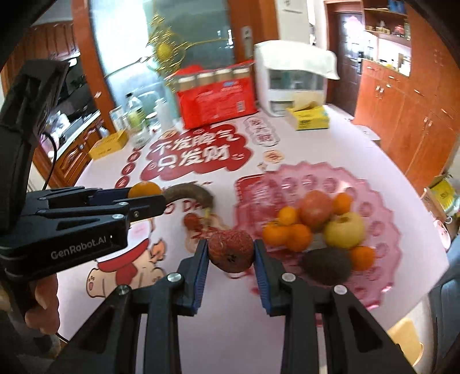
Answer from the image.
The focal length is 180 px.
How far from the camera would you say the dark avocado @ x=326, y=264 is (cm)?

19.4 cm

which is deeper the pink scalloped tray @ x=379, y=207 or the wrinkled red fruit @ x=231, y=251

the pink scalloped tray

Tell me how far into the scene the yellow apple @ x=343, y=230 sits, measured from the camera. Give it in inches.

8.4 in

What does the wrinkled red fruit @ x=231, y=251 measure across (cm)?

2.9 cm

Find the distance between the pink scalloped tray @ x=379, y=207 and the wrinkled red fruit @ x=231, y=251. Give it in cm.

28.8 cm

